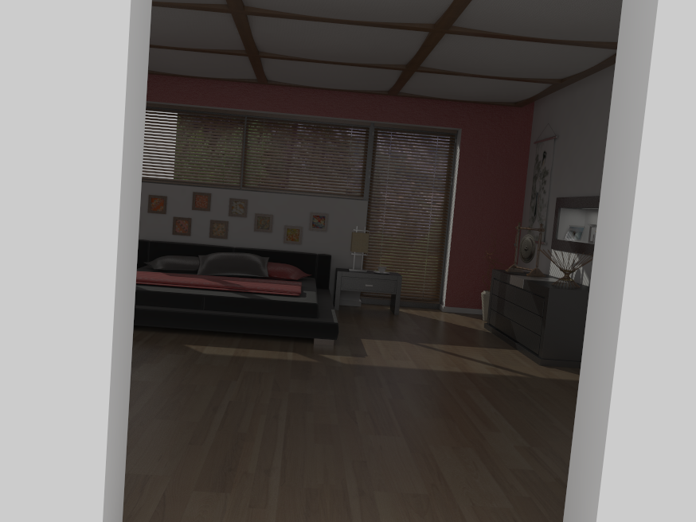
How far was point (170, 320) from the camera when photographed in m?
5.48

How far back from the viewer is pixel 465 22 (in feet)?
15.5

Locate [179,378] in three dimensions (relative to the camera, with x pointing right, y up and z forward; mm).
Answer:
(-1003, -700, 4177)

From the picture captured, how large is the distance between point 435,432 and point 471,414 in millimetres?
467

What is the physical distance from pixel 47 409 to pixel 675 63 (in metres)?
1.68

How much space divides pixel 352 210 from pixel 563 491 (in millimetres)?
5337

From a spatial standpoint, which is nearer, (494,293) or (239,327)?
(239,327)

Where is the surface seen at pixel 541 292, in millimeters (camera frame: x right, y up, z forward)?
(1542, -251, 5643)

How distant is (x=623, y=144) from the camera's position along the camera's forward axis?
5.82 feet

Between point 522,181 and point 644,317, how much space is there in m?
6.63

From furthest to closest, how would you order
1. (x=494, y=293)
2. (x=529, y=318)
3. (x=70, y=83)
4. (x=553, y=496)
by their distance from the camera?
(x=494, y=293)
(x=529, y=318)
(x=553, y=496)
(x=70, y=83)

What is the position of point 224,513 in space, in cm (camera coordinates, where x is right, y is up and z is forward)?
(-43, -87, 241)

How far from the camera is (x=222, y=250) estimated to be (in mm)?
7710

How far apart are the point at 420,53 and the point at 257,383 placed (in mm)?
3010

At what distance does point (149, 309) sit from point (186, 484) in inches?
119

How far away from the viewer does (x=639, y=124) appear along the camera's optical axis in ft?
5.56

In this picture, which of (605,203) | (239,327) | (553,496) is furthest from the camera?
(239,327)

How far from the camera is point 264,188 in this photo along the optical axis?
814cm

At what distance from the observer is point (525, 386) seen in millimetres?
4745

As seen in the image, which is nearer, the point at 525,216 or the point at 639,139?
the point at 639,139

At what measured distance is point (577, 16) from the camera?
420 cm

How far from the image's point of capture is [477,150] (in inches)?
318

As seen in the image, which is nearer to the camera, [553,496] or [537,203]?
[553,496]
